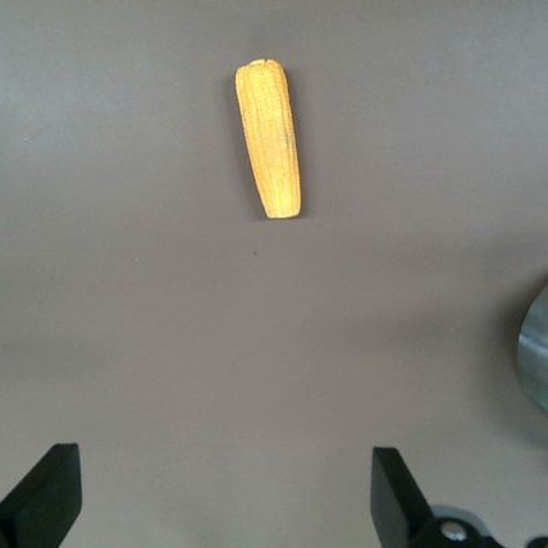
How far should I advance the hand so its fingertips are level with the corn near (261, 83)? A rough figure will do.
13 in.
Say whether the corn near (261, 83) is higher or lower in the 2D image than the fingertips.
Higher.
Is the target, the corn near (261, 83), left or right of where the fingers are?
Right.
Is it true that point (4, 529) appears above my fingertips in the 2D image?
No.
